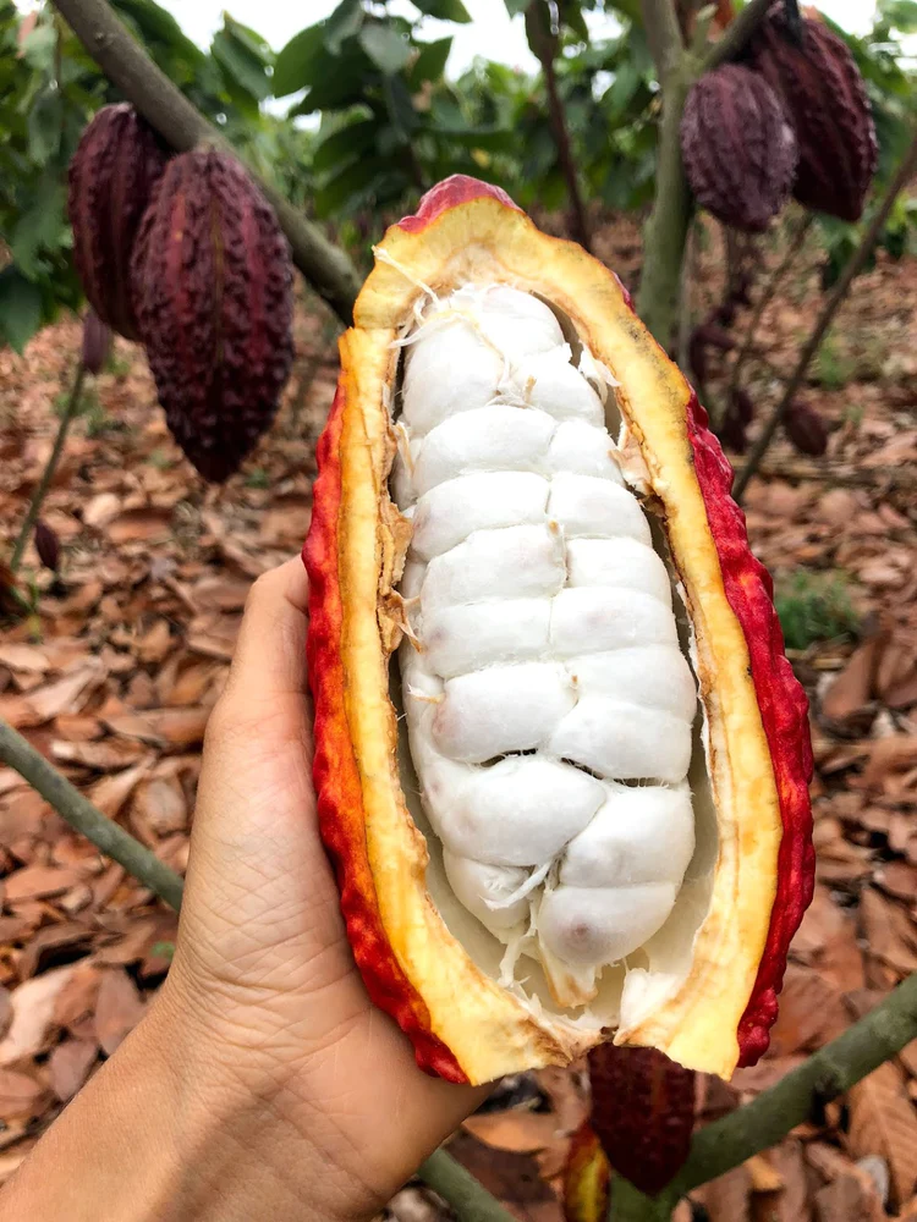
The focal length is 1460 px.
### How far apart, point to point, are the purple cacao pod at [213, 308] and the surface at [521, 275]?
Just about 16.7 centimetres.

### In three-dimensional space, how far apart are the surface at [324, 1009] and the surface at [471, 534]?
24.0 centimetres or so.

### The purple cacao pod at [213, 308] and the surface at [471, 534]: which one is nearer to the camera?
It looks like the surface at [471, 534] is nearer.

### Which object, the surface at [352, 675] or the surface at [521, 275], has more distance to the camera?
The surface at [521, 275] sits farther back.

